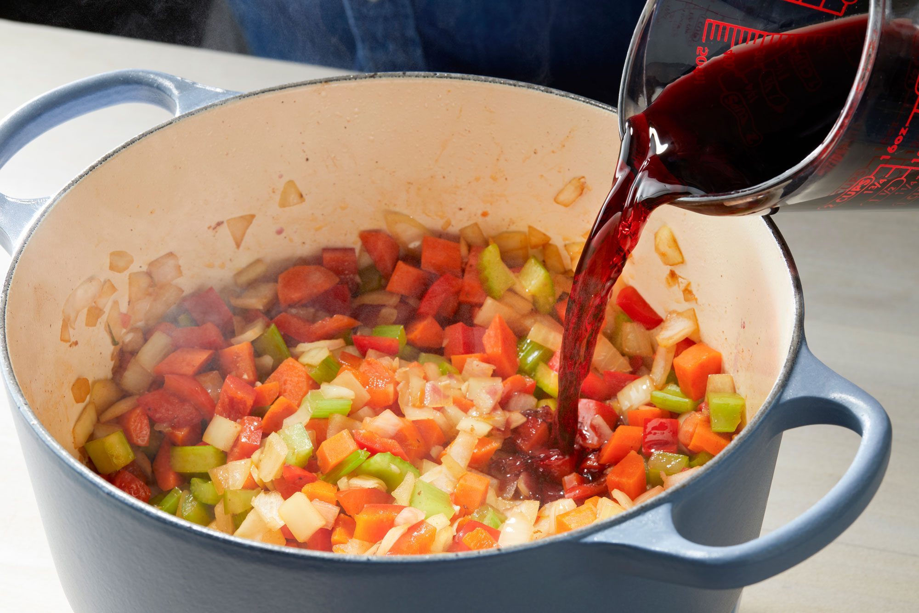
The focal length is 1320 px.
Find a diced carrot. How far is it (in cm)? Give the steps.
Location: (303, 283)
Opposite edges: (277, 293), (334, 273)
Size in the image = √((334 − 277)² + (293 − 273)²) = 60 px
True size ≈ 2.4 cm
Distance = focal length × true size ÷ size in the image = 1320 × 2.4 ÷ 60 = 52.8 cm
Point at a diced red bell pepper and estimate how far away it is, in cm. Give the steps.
Location: (168, 409)
Opposite edges: (137, 398), (200, 420)
Size in the image = √((200 − 137)² + (420 − 398)²) = 67 px
True size ≈ 2.4 cm
Distance = focal length × true size ÷ size in the image = 1320 × 2.4 ÷ 67 = 47.3 cm
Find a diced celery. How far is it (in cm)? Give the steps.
Location: (387, 469)
Opposite edges: (357, 466), (420, 473)
Size in the image = √((420 − 357)² + (473 − 466)²) = 63 px
True size ≈ 2.1 cm
Distance = focal length × true size ÷ size in the image = 1320 × 2.1 ÷ 63 = 44.0 cm
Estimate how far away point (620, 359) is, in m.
0.497
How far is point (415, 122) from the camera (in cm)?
49.5
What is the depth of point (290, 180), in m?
0.504
